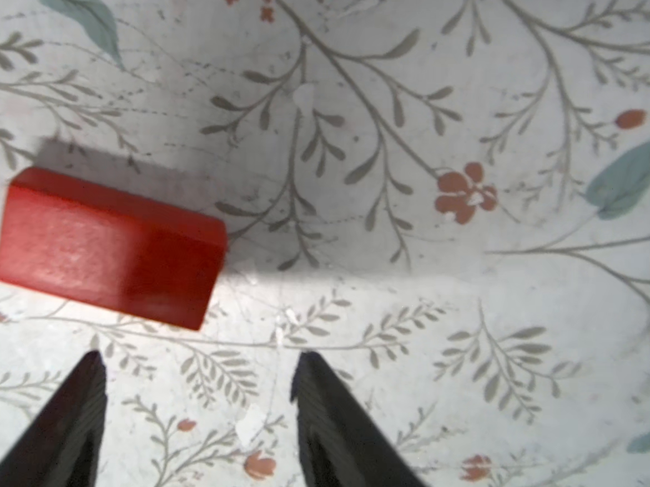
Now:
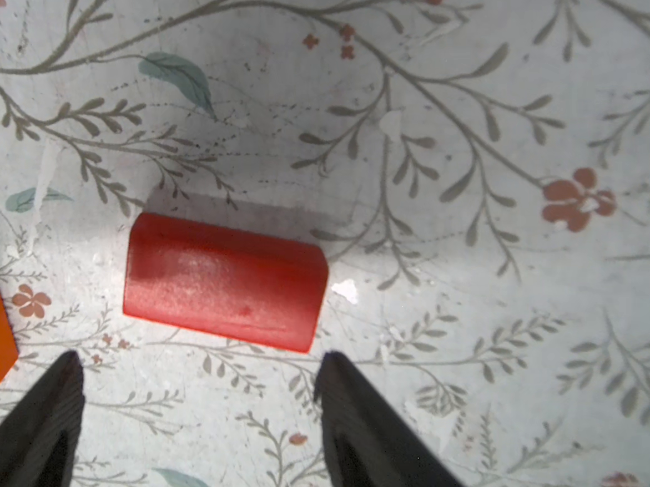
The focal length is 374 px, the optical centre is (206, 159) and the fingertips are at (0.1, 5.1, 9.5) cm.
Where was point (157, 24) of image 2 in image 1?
out of view
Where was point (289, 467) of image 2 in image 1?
[175, 455]
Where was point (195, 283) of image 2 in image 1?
[81, 247]
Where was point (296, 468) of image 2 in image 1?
[182, 455]
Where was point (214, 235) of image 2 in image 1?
[112, 199]
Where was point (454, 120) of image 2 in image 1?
[364, 101]
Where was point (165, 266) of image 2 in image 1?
[50, 228]
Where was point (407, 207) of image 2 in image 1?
[313, 186]
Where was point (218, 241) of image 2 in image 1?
[116, 206]
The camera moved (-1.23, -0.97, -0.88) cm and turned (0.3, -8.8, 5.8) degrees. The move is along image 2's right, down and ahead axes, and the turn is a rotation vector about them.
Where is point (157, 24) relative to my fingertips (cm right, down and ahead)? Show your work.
Same point in image 1: out of view, so can't triangulate
Depth ≈ 11.1 cm
Right of the camera ≈ -1.4 cm
Down from the camera ≈ -3.7 cm
Offset = (right, down, depth) − fingertips = (-1.4, -3.7, 11.1) − (0.1, 5.1, 9.5) = (-1.5, -8.8, 1.6) cm
Between the fingers? no
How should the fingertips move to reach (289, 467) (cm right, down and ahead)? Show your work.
Same point in image 1: (175, 455)
Lens distortion: small, but non-square pixels can throw off triangulation
Depth ≈ 14.5 cm
Right of the camera ≈ 3.3 cm
Down from the camera ≈ 11.2 cm
Offset = (right, down, depth) − fingertips = (3.3, 11.2, 14.5) − (0.1, 5.1, 9.5) = (3.2, 6.1, 5.0) cm
Between the fingers? no
